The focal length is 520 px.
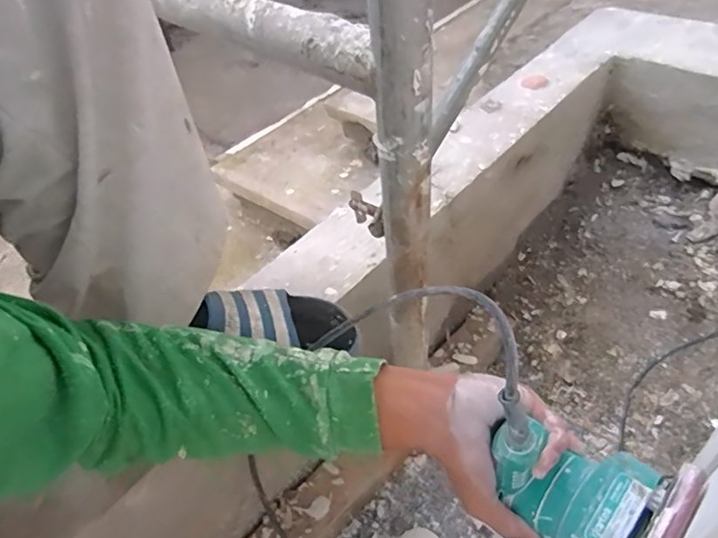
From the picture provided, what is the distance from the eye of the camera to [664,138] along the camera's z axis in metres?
0.90

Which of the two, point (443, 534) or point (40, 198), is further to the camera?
point (443, 534)

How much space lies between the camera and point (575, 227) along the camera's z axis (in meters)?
0.95

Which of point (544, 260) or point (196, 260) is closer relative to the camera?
point (196, 260)

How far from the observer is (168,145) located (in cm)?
40.4

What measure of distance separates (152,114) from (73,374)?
182 millimetres

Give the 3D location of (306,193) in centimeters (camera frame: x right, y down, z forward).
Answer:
(-12.5, -18.4, 132.9)

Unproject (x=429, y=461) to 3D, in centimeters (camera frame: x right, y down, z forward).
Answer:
(9.3, 25.5, 66.9)

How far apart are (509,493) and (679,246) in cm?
68.9

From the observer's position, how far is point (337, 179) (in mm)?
1359

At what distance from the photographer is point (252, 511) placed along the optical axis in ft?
1.94

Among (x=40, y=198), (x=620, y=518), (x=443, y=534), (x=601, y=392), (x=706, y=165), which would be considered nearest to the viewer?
(x=620, y=518)

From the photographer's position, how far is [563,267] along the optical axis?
902mm

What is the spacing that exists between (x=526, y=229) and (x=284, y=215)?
0.63 m

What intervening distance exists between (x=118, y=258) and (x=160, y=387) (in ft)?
0.40

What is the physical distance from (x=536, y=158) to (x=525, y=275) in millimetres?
200

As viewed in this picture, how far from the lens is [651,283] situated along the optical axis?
0.82 m

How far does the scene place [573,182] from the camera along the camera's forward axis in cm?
97.1

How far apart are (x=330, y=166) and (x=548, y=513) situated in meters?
1.17

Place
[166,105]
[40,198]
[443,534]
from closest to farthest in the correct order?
[40,198]
[166,105]
[443,534]

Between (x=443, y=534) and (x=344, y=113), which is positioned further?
(x=344, y=113)

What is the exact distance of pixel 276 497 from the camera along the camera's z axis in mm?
606

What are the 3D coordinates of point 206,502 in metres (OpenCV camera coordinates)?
(-0.152, 0.234, 0.521)
